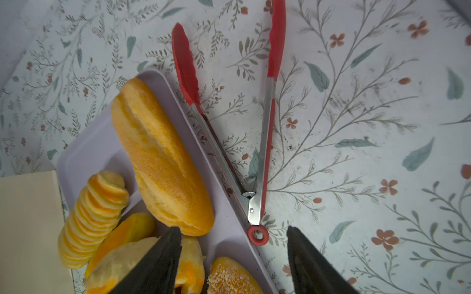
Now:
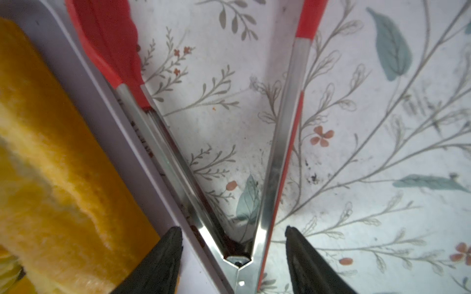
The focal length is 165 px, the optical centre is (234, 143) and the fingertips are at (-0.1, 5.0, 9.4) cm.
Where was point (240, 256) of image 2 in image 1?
[250, 192]
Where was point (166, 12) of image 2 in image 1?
[211, 72]
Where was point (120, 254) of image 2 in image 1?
[189, 180]
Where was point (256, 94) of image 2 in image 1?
[255, 105]
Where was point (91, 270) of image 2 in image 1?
[177, 184]
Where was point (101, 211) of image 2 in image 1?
[181, 159]
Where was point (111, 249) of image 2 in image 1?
[185, 177]
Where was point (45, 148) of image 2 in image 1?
[163, 129]
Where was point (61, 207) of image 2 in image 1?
[166, 157]
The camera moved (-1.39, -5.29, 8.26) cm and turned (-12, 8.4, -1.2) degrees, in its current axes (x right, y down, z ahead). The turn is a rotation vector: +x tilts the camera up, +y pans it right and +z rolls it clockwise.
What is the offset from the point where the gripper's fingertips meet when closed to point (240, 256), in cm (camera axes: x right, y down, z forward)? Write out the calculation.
In image 1: (250, 192)
Lens distortion: small
Without the rotation = (250, 192) rotated by (12, -8.4, 1.2) degrees = (225, 156)
Disparity in y = 156 - 256 = -100 px
Pixels from centre = 156 - 143 = 13 px
Depth = (focal length * move down - pixels from centre * move ahead) / disparity = (165 * (-5.29) - 13 * 8.26) / (-100) = (-872.85 - 107.38) / (-100) = -980.23 / (-100) = 9.8 cm
Right of the camera: about 0.4 cm
Down from the camera: about 6.3 cm
Offset = (right, down, depth) - fingertips = (0.4, 6.3, 9.8) - (-0.1, 5.0, 9.4) = (0.5, 1.3, 0.4) cm
Between the fingers? maybe
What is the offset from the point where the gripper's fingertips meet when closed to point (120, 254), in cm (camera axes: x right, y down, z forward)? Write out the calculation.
In image 1: (189, 180)
Lens distortion: small
Without the rotation = (189, 180) rotated by (12, -8.4, 1.2) degrees = (163, 145)
Disparity in y = 145 - 254 = -109 px
Pixels from centre = 145 - 143 = 2 px
Depth = (focal length * move down - pixels from centre * move ahead) / disparity = (165 * (-5.29) - 2 * 8.26) / (-109) = (-872.85 - 16.52) / (-109) = -889.37 / (-109) = 8.2 cm
Right of the camera: about -5.7 cm
Down from the camera: about 5.2 cm
Offset = (right, down, depth) - fingertips = (-5.7, 5.2, 8.2) - (-0.1, 5.0, 9.4) = (-5.6, 0.2, -1.2) cm
Between the fingers? no
